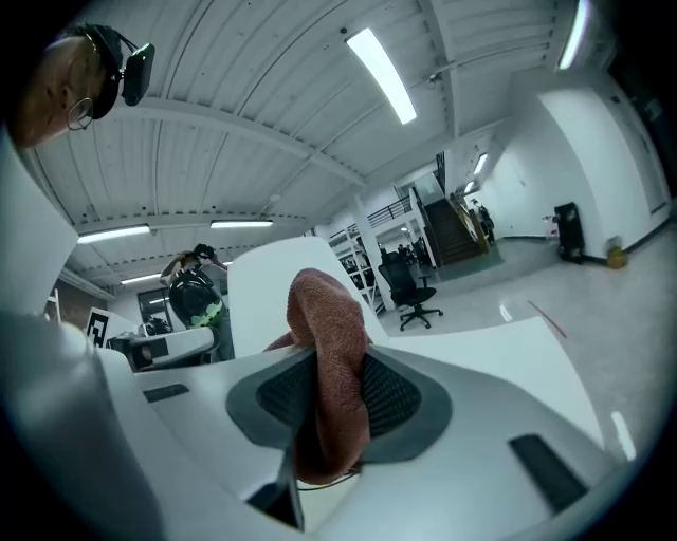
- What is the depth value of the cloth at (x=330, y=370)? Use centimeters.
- Somewhere near 8.2 cm.
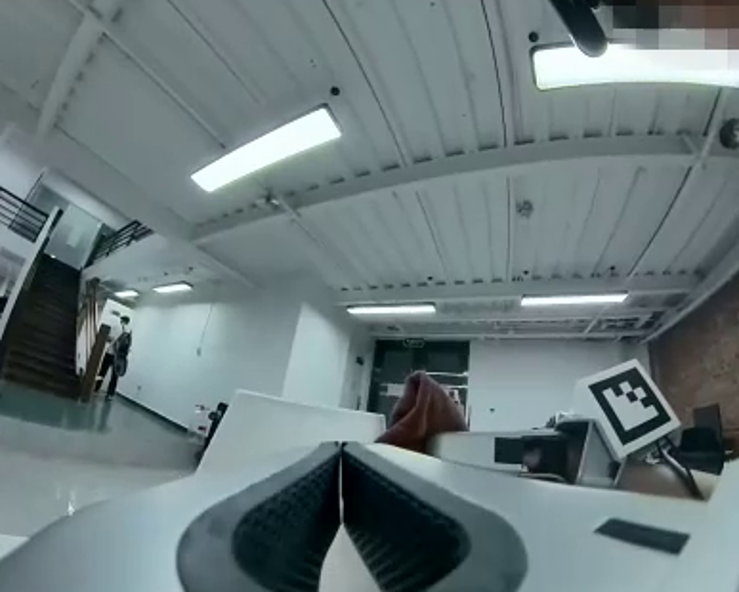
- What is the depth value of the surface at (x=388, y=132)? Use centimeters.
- Somewhere near 183.4 cm.
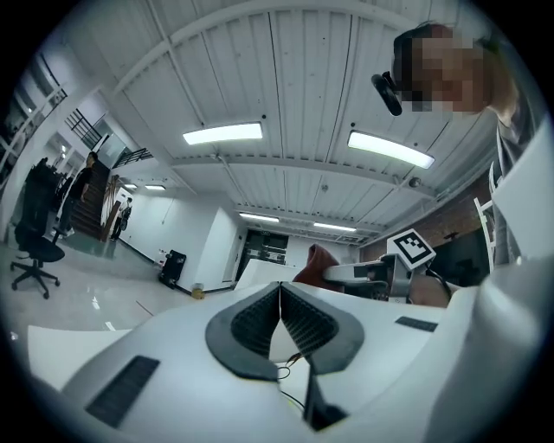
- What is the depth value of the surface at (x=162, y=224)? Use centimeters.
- Somewhere near 314.5 cm.
